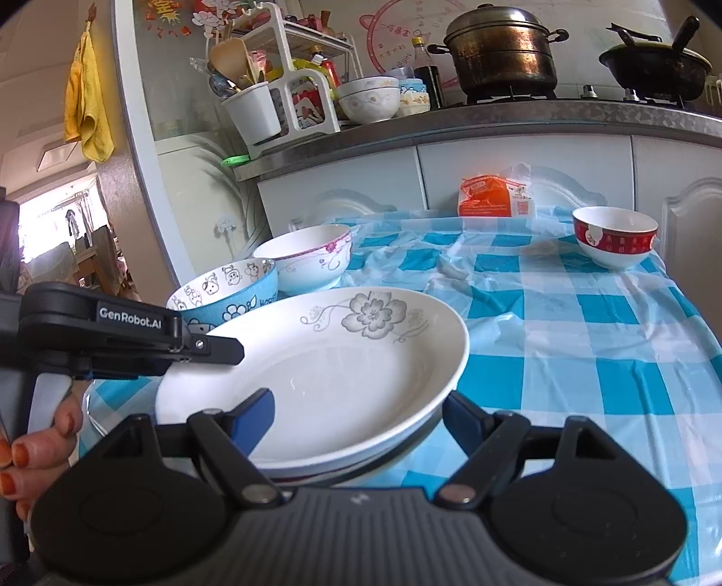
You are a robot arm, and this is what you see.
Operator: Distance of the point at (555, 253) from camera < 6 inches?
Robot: Nope
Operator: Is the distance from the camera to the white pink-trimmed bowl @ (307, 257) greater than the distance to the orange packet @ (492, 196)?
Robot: Nope
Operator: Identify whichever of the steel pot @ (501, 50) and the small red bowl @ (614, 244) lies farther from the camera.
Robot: steel pot
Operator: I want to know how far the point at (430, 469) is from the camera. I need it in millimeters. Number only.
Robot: 153
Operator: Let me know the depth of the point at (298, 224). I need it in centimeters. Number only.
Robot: 69.6
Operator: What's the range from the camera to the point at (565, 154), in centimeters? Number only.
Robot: 41.1
